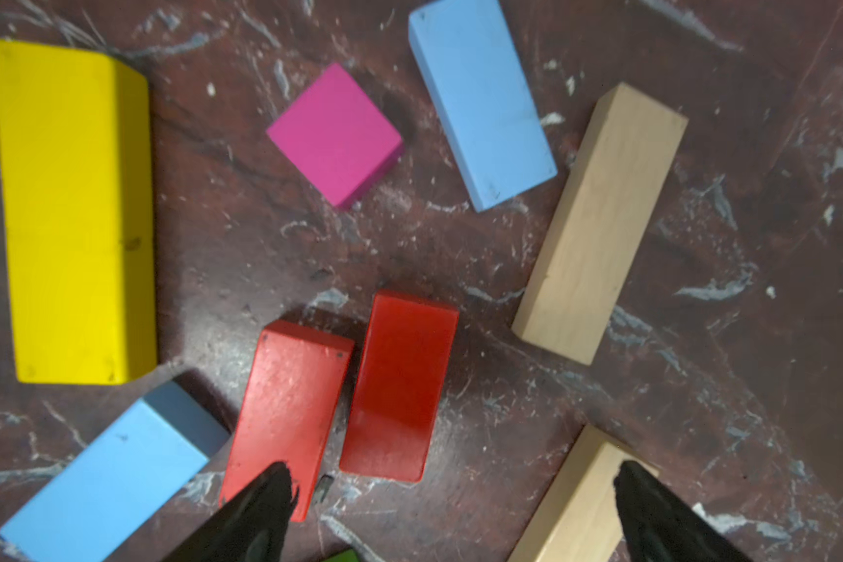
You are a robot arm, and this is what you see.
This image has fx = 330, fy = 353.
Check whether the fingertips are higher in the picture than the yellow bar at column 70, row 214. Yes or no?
no
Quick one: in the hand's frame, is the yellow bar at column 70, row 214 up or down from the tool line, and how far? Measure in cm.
up: 6.3
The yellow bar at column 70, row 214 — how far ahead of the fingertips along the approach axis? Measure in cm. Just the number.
3.2
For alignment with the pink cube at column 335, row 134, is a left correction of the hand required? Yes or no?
yes
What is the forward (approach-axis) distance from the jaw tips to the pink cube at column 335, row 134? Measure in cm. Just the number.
4.9
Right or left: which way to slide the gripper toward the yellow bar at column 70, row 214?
left
